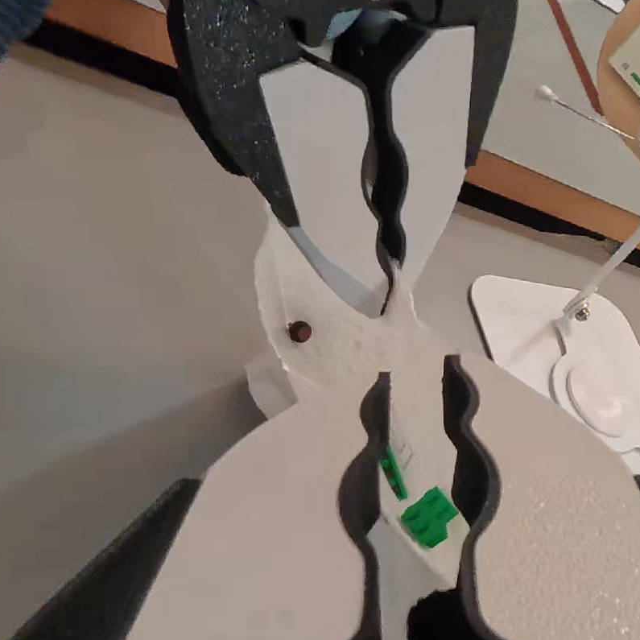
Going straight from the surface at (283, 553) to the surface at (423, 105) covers 0.14 m.
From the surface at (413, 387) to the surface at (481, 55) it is 0.10 m.
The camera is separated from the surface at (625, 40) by 0.38 m.
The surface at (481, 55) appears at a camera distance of 0.19 m.
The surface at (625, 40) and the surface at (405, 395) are 0.30 m apart.
